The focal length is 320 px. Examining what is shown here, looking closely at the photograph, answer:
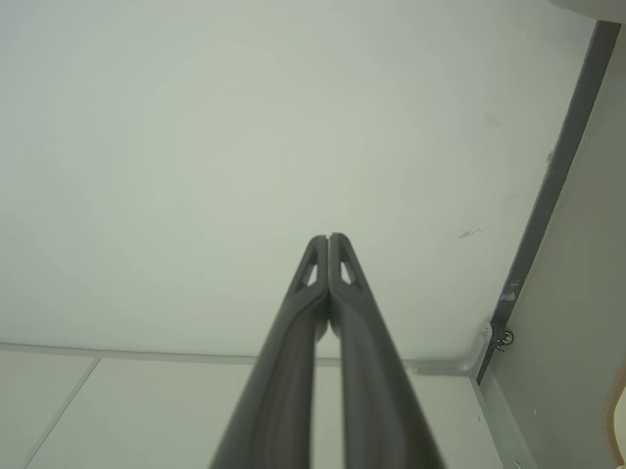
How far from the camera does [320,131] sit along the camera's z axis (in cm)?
68.2

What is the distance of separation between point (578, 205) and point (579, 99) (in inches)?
8.52

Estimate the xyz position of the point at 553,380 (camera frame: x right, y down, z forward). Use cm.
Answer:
(56.6, 34.4, 74.8)

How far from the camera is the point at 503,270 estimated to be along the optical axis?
2.822 feet

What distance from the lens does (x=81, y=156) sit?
0.717 metres

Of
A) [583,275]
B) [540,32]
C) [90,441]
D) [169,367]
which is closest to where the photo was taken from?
[540,32]

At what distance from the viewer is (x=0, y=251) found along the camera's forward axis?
86.2cm

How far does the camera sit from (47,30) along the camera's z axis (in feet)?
1.922

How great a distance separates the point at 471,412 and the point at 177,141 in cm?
105.4

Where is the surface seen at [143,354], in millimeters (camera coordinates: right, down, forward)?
(-561, 397, 1062)

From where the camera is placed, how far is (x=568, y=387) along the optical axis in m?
0.699

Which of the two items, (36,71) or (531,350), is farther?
(531,350)

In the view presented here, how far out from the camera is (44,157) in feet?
2.359

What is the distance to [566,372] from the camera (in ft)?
2.317

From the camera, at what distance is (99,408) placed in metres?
0.881

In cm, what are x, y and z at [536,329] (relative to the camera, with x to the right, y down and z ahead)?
(56.9, 24.4, 81.8)

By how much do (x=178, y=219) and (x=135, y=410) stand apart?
55.5cm

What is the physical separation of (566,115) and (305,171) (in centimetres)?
55.1

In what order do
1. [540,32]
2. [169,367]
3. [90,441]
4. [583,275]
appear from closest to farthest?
[540,32], [583,275], [90,441], [169,367]

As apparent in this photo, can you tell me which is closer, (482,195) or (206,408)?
(482,195)

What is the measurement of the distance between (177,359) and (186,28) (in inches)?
36.53

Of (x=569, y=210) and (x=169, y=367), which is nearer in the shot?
(x=569, y=210)

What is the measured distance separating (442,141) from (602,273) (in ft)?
1.318
